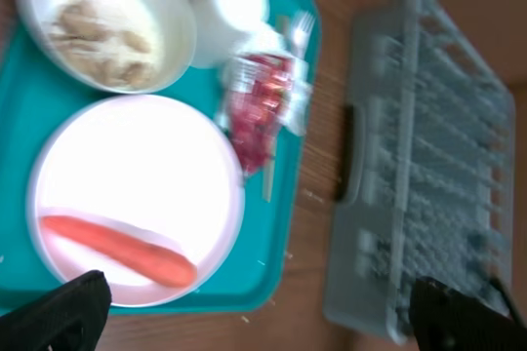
> For the fingers to point straight at the fork, how much horizontal and vertical travel is needed, in centimeters?
Needs 5.7cm right and 7.4cm up to point at the fork.
> How far the fingers are from the carrot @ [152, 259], in centimeters?
19.5cm from the fingertips.
> What's the approach distance from the fingertips to the fork, in centimeters?
Still 40.2cm.
